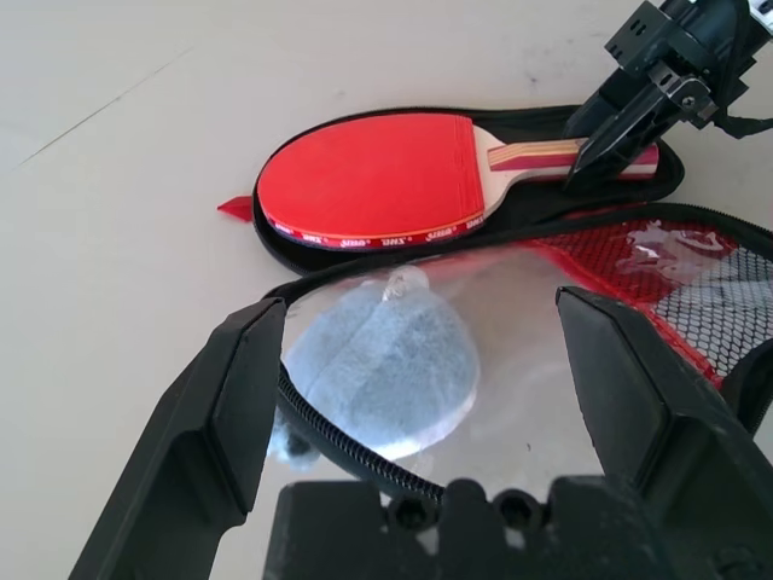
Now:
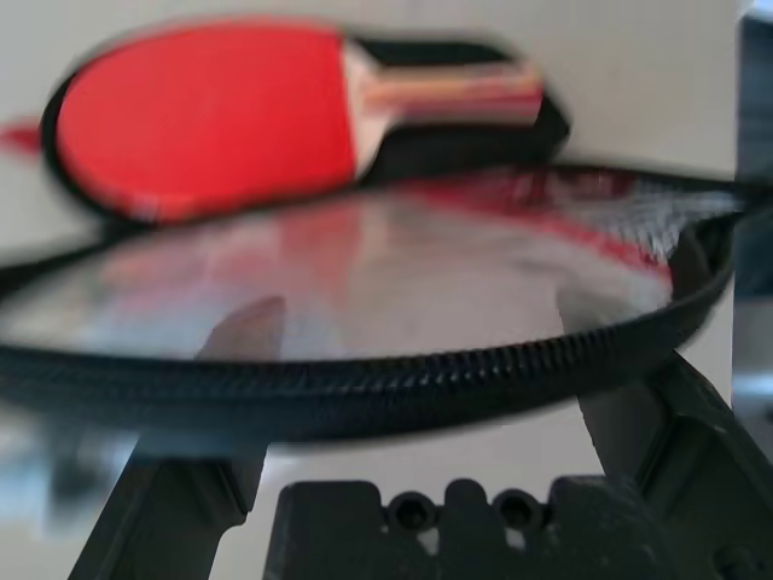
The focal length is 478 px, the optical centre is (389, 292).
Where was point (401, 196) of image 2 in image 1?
[518, 241]
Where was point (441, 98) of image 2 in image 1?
[554, 152]
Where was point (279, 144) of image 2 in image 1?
[409, 200]
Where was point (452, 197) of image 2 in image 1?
[566, 241]
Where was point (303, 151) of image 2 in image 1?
[430, 205]
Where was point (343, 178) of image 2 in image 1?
[465, 227]
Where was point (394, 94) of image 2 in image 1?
[509, 151]
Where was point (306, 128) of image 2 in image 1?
[431, 185]
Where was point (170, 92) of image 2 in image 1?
[320, 162]
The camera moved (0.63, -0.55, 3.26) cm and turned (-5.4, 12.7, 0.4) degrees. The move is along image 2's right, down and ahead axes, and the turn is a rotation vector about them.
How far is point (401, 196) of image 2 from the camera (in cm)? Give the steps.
Same point in image 1: (518, 241)
Lens distortion: small
With the camera's turn undone = (518, 241) rotated by (5.4, -12.7, -0.4) degrees = (410, 197)
Disparity in x = 410 - 401 = 9 px, too small to triangulate
Depth: about 25.3 cm
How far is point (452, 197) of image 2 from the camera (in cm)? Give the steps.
Same point in image 1: (566, 241)
Lens distortion: small
With the camera's turn undone = (566, 241) rotated by (5.4, -12.7, -0.4) degrees = (454, 198)
Disparity in x = 454 - 452 = 2 px, too small to triangulate
Depth: about 25.5 cm
